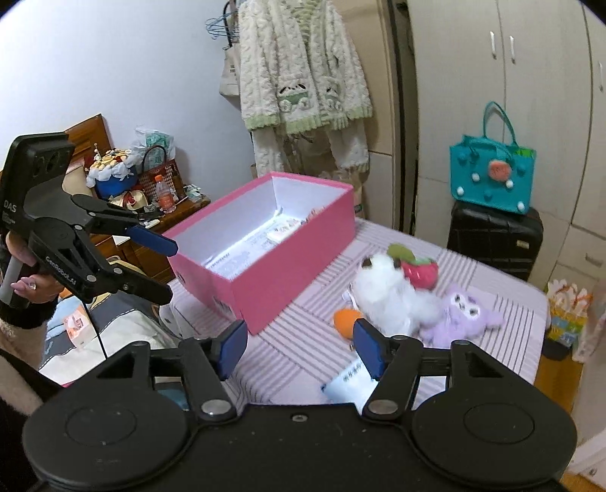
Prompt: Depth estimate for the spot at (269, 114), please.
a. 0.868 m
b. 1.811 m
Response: a.

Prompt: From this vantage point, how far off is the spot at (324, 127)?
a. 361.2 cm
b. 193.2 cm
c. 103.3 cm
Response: c.

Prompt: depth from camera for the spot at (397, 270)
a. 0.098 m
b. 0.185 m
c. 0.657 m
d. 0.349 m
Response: d.

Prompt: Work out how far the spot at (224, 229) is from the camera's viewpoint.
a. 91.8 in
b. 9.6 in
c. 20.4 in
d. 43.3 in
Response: c.

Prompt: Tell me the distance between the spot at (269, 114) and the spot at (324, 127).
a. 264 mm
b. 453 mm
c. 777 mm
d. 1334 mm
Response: a.

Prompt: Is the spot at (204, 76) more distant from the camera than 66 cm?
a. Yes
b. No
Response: a.

